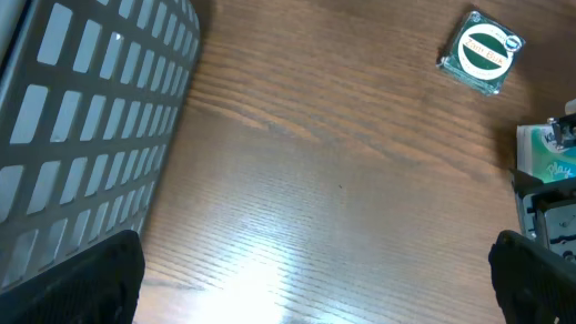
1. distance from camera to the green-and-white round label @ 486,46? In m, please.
About 0.360 meters from the camera.
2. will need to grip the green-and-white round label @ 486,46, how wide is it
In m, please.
0.055 meters wide.
